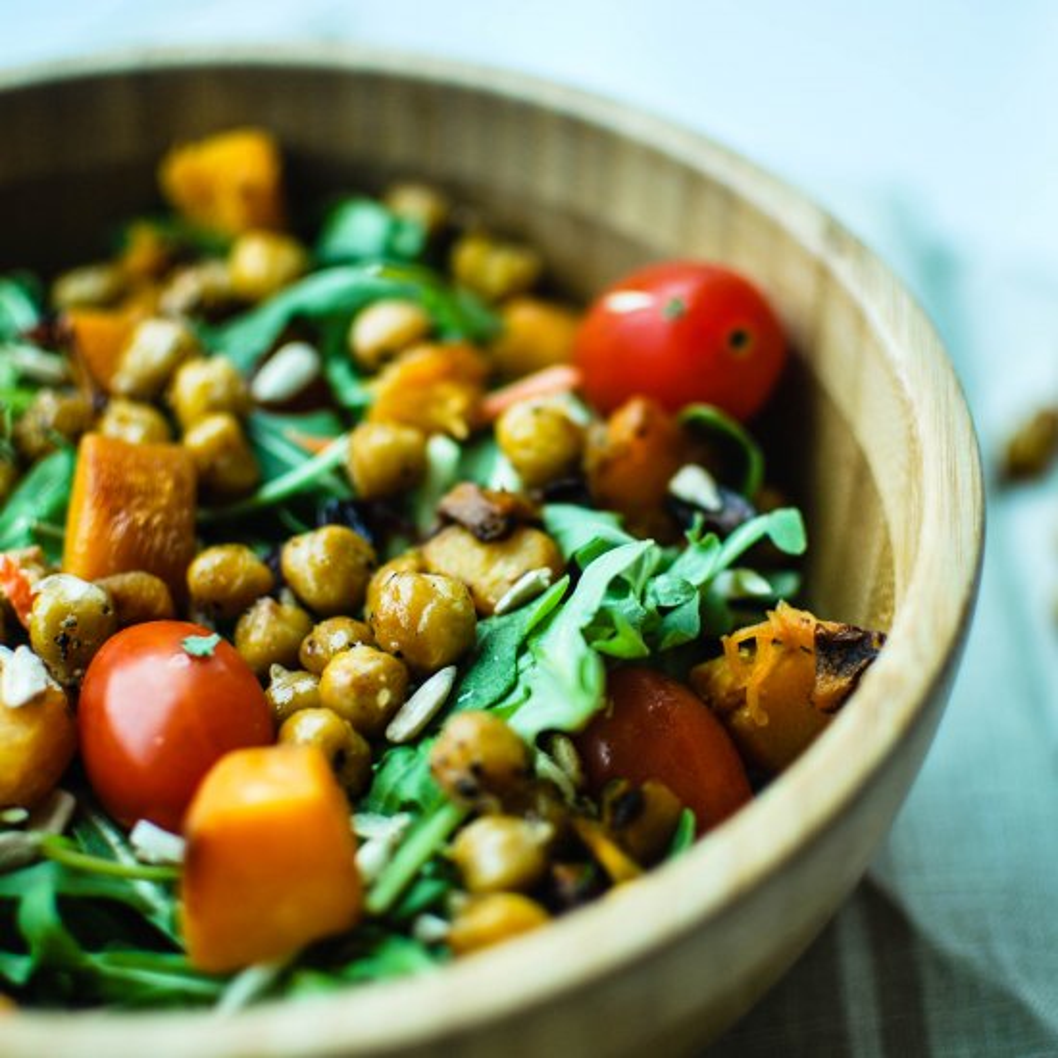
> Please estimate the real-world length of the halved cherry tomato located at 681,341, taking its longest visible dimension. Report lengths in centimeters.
2.6 centimetres
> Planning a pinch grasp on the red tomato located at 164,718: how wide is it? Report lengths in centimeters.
2.1 centimetres
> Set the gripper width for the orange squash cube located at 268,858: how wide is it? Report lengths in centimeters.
2.1 centimetres
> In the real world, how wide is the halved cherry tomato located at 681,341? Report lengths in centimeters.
1.8 centimetres
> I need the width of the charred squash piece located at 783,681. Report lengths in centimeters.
1.9 centimetres
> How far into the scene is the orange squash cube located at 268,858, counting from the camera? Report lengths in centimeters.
18.9 centimetres
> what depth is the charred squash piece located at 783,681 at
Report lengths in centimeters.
21.6 centimetres
